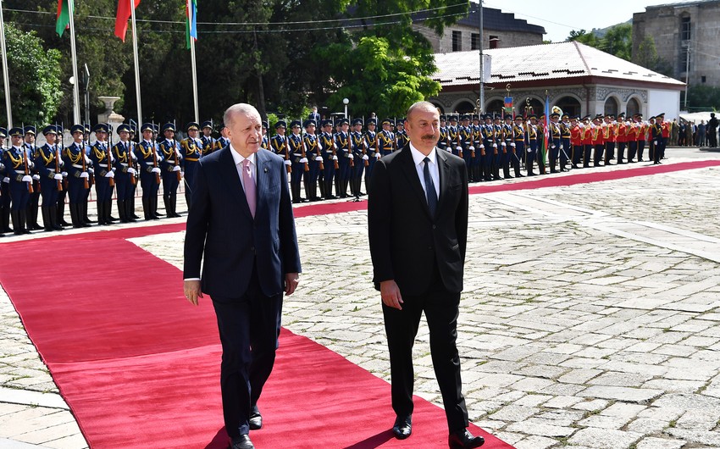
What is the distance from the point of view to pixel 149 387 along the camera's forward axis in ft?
18.0

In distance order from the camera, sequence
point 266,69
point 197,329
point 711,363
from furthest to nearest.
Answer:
1. point 266,69
2. point 197,329
3. point 711,363

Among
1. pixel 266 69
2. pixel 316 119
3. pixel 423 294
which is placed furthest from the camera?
pixel 266 69

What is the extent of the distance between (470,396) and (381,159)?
1.72m

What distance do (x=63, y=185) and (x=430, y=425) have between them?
12.1 m

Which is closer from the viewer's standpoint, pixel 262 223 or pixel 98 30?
pixel 262 223

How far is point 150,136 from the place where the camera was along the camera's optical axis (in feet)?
52.2

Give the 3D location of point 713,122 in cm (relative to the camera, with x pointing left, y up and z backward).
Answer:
(-1926, 556, -4412)

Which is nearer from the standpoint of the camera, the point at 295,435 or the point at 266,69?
the point at 295,435

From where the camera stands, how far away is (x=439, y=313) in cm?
443

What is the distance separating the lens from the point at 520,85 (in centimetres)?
4225

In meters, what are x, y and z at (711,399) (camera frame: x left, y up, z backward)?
(-2.13, -1.06, -4.92)

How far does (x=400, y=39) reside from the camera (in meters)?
38.3

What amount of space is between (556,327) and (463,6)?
3672cm

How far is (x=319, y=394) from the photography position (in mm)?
5266

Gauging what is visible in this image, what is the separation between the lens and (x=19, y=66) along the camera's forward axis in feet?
105

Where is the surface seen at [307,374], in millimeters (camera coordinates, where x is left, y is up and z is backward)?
(374, -1057, -5730)

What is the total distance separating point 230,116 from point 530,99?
39.8 m

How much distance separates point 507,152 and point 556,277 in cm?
1600

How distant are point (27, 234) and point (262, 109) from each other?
2462 cm

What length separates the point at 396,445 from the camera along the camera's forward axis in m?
4.36

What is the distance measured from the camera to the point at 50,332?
276 inches

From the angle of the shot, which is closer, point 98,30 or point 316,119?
point 316,119
